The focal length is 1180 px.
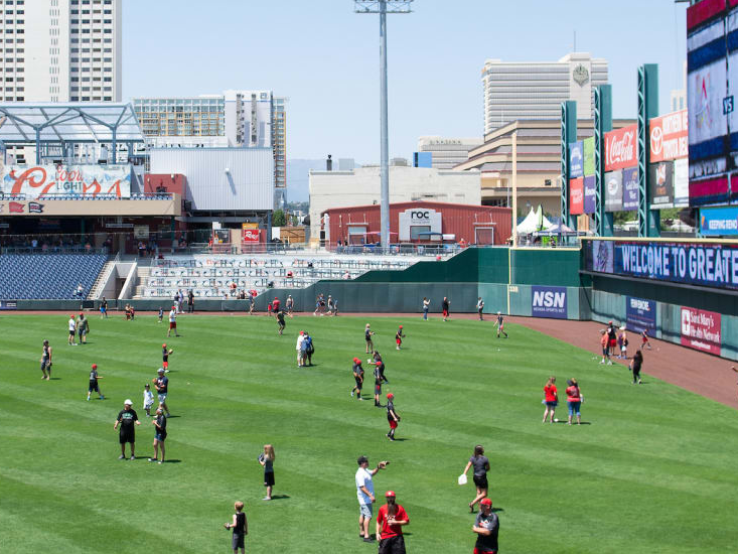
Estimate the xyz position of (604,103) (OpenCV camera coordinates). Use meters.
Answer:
(12.85, -9.54, 66.69)

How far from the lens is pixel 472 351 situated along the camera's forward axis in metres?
50.7

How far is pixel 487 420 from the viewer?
3434 cm

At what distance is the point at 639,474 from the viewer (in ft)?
90.5

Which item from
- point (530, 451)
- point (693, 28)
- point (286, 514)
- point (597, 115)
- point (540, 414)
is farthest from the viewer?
point (597, 115)

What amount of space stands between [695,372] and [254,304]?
101ft

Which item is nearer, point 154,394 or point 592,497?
point 592,497

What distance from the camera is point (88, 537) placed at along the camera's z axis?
2113 centimetres

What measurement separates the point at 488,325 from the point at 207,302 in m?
17.6

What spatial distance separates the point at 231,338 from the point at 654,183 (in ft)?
71.4

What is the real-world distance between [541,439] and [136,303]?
41.0 m

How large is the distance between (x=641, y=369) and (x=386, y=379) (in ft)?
36.7

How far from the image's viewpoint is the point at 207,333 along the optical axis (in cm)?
5552

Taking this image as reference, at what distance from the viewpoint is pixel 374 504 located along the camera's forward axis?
23.7 meters

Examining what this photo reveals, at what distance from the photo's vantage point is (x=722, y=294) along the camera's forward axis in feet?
161

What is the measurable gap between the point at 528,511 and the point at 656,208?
123 feet

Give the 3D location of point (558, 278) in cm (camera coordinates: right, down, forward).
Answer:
(1052, 10, 6747)

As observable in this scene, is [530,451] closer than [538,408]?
Yes

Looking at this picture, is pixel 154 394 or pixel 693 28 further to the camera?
pixel 693 28

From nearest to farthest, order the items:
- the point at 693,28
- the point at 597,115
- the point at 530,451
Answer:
the point at 530,451
the point at 693,28
the point at 597,115

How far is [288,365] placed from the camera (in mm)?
45313

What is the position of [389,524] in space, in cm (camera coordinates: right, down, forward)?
(31, 398, 1898)

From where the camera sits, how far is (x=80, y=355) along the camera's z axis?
47175 mm
